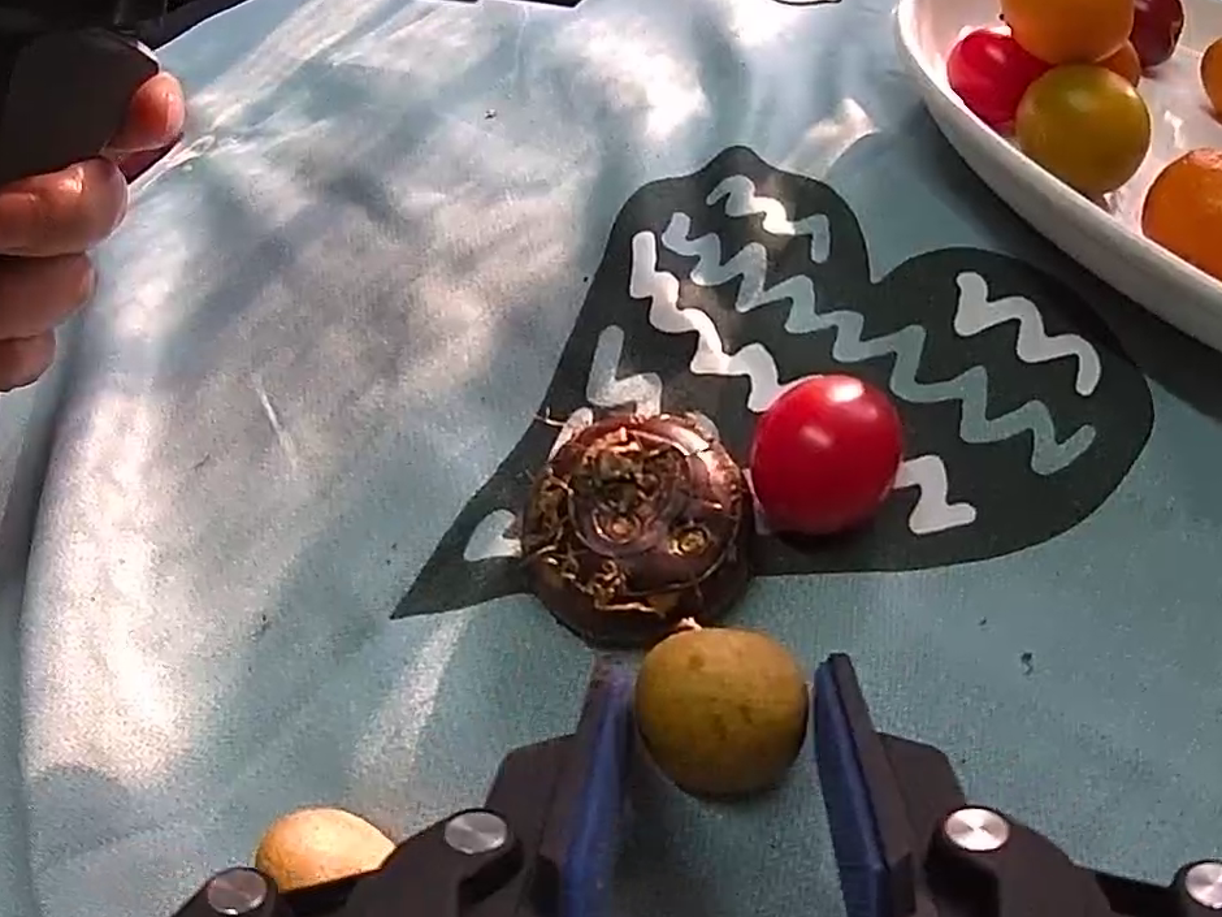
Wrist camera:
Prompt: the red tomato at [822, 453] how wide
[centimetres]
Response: 2.8 centimetres

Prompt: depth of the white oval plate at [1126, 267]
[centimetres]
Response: 15.8 centimetres

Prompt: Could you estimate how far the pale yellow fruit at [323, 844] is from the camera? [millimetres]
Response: 96 millimetres

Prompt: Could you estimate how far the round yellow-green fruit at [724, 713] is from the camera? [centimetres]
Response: 11.1 centimetres

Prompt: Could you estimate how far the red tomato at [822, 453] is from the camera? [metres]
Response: 0.140 metres

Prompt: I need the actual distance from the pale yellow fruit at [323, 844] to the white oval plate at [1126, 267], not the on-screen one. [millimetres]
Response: 189 millimetres

